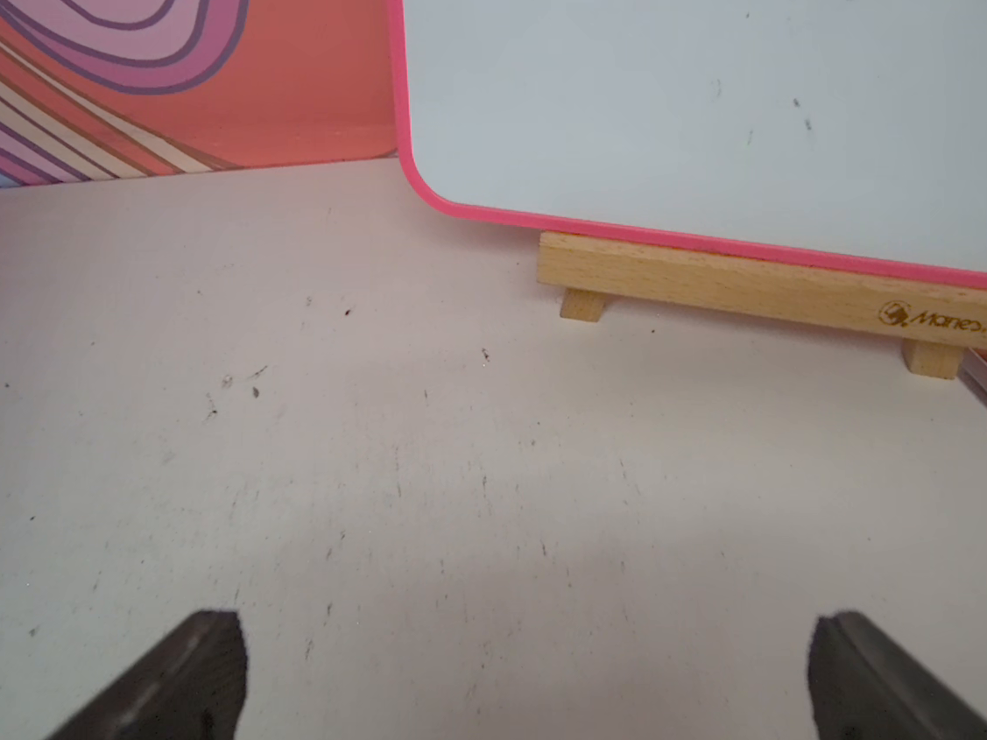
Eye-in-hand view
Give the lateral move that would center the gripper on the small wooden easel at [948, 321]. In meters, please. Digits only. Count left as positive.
-0.155
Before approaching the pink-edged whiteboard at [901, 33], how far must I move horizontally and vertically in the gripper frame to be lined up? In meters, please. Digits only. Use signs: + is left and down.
-0.116, -0.078
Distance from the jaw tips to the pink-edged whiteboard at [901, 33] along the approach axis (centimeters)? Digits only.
15.0
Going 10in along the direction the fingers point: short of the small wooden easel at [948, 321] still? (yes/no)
no
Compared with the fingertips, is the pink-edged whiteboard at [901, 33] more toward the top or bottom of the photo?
top
